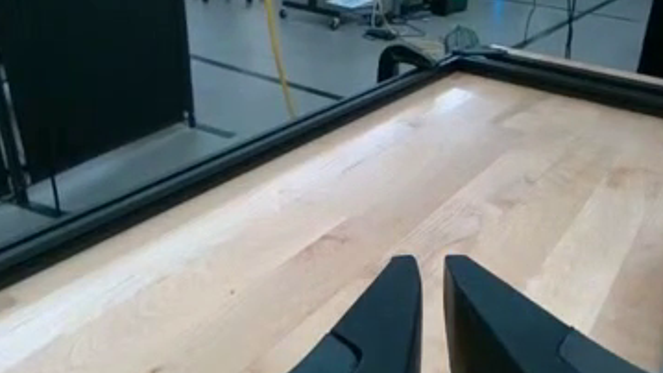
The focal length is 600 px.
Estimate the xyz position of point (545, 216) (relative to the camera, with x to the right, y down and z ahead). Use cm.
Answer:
(16.7, 2.3, 45.6)

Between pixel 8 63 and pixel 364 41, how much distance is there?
2.452 metres

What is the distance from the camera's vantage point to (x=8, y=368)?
30.6 cm

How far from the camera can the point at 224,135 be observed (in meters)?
2.668

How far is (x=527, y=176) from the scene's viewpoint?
1.701 ft

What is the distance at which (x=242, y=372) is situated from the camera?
307 mm

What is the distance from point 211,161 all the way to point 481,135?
271 mm

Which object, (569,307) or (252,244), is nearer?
(569,307)

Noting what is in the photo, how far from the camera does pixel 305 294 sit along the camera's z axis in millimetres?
364

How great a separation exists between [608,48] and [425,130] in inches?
113.08

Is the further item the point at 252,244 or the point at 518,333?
the point at 252,244

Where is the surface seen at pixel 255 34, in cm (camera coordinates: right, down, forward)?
(-50.3, -102.9, 403.8)

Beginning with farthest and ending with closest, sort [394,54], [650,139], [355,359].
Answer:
[394,54] > [650,139] > [355,359]

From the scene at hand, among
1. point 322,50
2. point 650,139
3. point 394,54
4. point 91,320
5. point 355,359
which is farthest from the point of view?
point 322,50

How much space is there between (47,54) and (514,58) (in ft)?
6.109

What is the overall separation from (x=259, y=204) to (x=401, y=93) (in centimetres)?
29.1

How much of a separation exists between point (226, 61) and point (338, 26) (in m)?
1.152

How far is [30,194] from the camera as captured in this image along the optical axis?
88.51 inches

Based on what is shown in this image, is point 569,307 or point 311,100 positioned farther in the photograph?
point 311,100

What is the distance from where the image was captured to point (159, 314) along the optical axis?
1.131 feet

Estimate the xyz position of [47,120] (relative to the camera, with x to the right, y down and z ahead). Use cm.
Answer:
(-102.8, -24.0, 222.1)

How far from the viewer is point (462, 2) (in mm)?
4791

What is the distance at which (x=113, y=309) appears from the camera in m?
0.347
